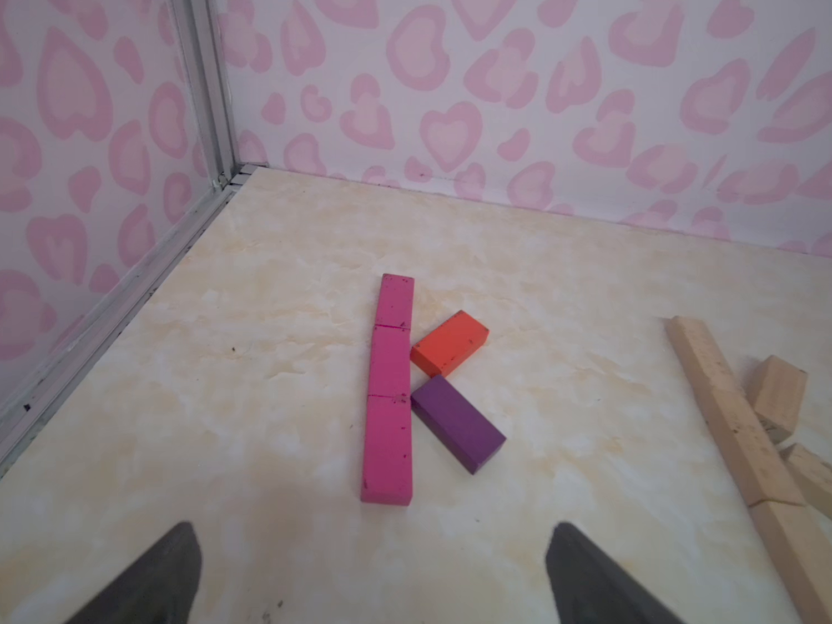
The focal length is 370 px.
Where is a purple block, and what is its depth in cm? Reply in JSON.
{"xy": [442, 407], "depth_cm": 24.5}
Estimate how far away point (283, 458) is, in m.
0.229
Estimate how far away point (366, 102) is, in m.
0.451
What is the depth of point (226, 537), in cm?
19.8
